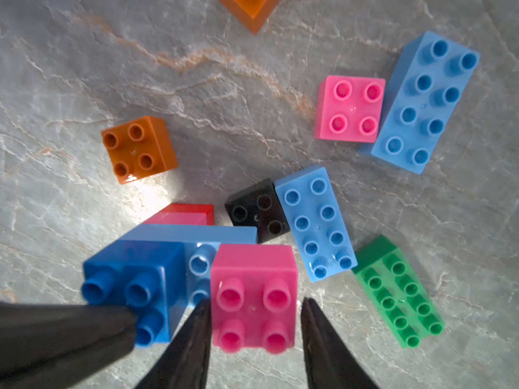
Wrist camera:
Suppose the lens is sharp at the distance of the pink brick seen at (254, 276). Is the orange brick seen at (137, 142) blurry from being in front of the focus or behind the focus?

behind the focus

If x runs from the photo's left edge rightward, is the light blue brick seen at (435, 65)'s x minus the pink brick seen at (254, 276)'s x positive?

yes

With depth measured from the camera, does `depth(the pink brick seen at (254, 276)) < depth(the light blue brick seen at (435, 65))` hold?

yes

Going to the light blue brick seen at (435, 65) after the pink brick seen at (254, 276), would the gripper head left or right?

right

With pixel rows counted downward from the top edge, which has the larger row number, the pink brick seen at (254, 276) or the orange brick seen at (137, 142)?

the pink brick

